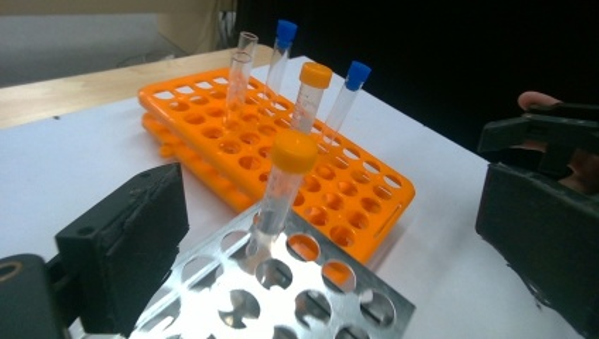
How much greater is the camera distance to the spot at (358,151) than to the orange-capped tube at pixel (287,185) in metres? 0.144 m
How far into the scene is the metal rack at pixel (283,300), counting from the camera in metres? 0.140 m
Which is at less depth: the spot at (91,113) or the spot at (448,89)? The spot at (91,113)
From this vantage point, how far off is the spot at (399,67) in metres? 1.069 m
